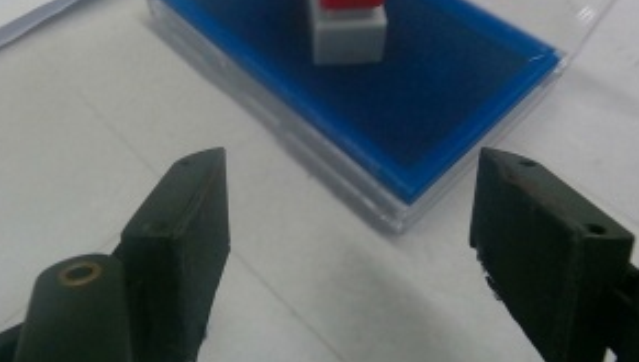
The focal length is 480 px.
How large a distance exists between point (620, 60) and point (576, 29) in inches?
0.85

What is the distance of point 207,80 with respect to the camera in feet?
0.582

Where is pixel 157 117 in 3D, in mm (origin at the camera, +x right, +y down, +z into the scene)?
(-58, -23, 167)

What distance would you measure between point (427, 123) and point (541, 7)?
10.2 cm

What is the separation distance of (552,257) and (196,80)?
0.464 feet

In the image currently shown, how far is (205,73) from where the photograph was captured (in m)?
0.179

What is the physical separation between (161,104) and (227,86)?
25mm

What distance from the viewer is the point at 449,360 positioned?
0.127 m

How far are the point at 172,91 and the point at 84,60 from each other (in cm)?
4.0

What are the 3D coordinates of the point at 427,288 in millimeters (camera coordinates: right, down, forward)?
(30, 30, 137)

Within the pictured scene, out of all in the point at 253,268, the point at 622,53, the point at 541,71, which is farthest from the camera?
the point at 622,53

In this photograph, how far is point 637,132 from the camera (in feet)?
0.554

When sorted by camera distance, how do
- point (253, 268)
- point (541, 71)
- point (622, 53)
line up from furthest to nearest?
point (622, 53)
point (541, 71)
point (253, 268)

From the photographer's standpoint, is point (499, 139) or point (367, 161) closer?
point (367, 161)

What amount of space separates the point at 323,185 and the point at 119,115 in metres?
0.078

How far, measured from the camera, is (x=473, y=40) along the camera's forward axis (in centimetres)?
17.0

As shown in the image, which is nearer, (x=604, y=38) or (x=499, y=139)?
(x=499, y=139)

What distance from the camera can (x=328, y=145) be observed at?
0.487 ft

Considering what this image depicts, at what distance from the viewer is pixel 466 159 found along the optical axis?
0.150 meters

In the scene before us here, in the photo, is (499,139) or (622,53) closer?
(499,139)

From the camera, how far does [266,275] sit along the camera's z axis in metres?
0.138

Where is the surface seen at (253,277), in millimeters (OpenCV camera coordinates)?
(-19, 27, 137)

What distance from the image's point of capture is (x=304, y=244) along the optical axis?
143mm
